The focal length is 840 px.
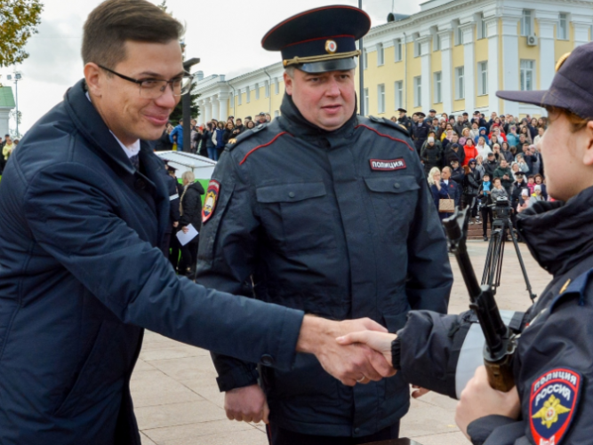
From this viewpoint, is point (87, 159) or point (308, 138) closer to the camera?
point (87, 159)

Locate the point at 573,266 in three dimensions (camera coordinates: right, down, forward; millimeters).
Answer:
(525, 82, 1603)

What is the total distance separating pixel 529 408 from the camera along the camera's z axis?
4.68 ft

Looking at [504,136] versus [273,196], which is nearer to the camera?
[273,196]

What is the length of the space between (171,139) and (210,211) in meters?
27.7

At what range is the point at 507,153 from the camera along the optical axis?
83.8 ft

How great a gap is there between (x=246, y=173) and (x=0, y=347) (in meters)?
1.13

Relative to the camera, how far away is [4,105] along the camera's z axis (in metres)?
77.6

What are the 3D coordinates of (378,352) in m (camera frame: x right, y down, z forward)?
(0.21, 0.34, 2.22)

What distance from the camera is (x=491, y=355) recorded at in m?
1.53

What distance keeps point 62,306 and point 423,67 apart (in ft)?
190

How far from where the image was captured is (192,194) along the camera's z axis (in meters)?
14.5

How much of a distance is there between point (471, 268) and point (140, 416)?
196 inches

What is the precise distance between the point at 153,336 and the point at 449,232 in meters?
8.60

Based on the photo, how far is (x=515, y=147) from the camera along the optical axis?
1088 inches

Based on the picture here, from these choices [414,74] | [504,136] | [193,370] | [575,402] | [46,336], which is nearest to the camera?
[575,402]

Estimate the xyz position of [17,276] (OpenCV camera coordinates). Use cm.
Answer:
(-70, 14, 210)

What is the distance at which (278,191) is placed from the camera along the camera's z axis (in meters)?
2.89

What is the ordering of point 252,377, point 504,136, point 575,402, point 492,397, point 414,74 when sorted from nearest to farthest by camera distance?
point 575,402 → point 492,397 → point 252,377 → point 504,136 → point 414,74

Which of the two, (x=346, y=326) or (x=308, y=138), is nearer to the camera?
(x=346, y=326)

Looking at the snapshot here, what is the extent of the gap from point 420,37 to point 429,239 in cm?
5778

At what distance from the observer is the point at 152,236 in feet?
7.72

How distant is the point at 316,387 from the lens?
2.80 m
